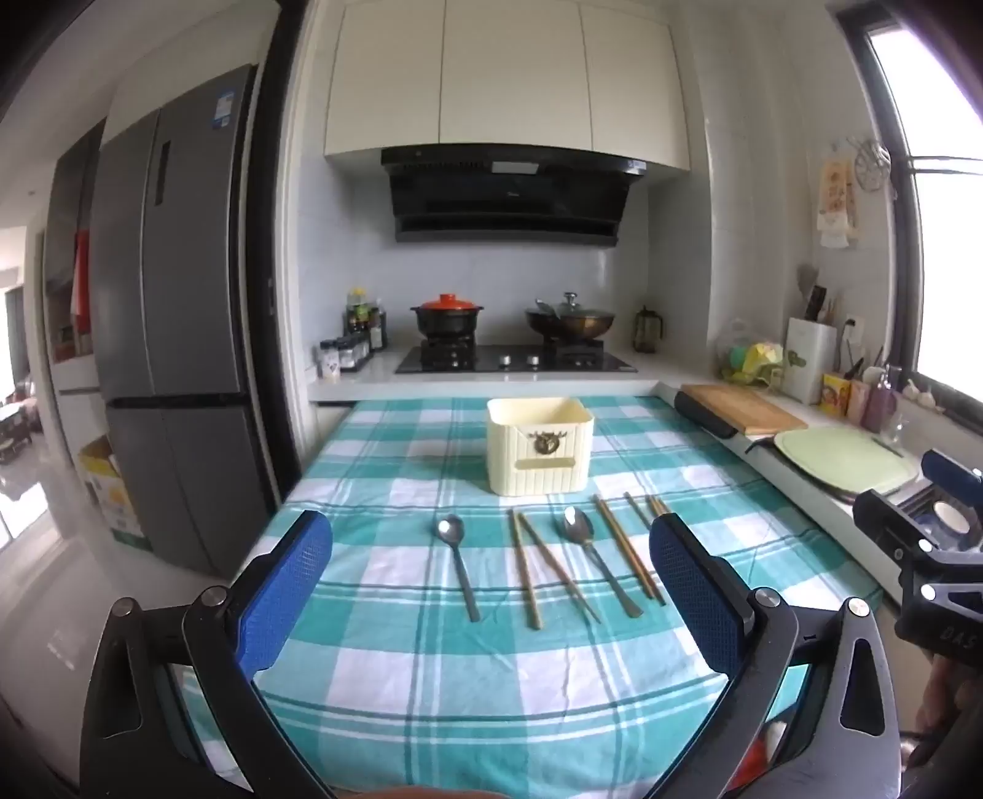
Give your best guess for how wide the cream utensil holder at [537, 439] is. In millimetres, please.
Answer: 163
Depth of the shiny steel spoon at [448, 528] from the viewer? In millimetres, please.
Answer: 497
